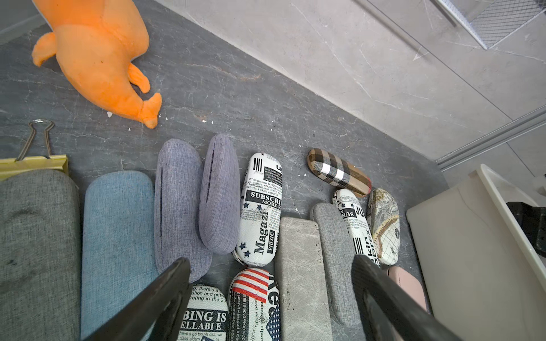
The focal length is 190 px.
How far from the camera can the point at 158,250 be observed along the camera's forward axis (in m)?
0.19

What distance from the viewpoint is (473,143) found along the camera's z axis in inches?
27.02

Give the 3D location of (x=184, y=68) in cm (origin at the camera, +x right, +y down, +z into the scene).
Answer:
(-18.0, -18.1, 39.1)

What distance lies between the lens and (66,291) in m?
0.16

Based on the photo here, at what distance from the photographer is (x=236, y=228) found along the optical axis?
0.771 ft

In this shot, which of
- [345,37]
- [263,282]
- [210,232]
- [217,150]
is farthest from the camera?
[345,37]

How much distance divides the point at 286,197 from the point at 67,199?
10.82 inches

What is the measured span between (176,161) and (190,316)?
15.1cm

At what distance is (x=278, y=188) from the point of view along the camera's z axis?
0.985 feet

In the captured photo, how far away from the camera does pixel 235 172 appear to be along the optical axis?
27.0cm

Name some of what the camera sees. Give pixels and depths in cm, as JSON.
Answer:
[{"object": "flag-print case", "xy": [254, 294], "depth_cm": 21.2}, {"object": "floor", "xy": [222, 97], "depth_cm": 39.8}]

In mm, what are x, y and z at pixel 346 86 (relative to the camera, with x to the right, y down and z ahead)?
(228, -221, 590)

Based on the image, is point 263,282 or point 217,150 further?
point 217,150

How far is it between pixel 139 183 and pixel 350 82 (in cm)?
58.6

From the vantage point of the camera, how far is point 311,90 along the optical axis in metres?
0.61

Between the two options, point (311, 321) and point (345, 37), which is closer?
point (311, 321)

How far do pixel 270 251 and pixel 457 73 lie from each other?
0.68 metres

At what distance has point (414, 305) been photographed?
6.0 centimetres
